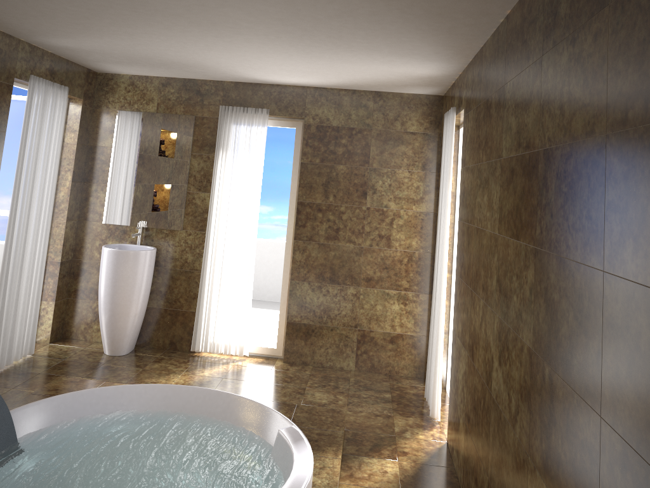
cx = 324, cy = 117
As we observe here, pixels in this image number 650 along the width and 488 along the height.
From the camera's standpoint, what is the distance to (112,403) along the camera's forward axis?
11.3 ft

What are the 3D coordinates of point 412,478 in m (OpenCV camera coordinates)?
(0.49, 2.03, 3.09)

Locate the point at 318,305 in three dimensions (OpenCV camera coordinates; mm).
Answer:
(-54, 1678, 4912)

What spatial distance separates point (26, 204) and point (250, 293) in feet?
6.60

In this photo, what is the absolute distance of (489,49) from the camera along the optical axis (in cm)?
311

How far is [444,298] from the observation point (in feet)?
13.0

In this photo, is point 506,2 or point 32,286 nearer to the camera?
point 506,2

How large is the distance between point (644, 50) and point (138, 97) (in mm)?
4758

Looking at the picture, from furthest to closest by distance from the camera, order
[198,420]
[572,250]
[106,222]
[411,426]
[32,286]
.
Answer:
[106,222], [32,286], [411,426], [198,420], [572,250]

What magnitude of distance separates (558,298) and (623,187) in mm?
558

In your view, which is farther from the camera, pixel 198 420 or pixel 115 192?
pixel 115 192

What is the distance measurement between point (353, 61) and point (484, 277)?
1.81m

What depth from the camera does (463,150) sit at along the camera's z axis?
3.76m

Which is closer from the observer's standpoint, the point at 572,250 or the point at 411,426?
the point at 572,250

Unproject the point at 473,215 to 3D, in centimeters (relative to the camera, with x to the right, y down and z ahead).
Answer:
(87, 57, 321)

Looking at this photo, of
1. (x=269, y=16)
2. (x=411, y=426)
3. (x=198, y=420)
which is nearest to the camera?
(x=269, y=16)

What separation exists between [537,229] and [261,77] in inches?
130

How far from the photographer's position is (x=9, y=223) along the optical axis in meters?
4.14

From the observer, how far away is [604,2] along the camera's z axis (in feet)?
5.05

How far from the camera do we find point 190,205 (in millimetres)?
5120

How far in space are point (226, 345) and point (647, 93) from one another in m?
4.48

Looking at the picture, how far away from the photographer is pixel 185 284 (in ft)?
16.5

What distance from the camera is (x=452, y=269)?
464 centimetres
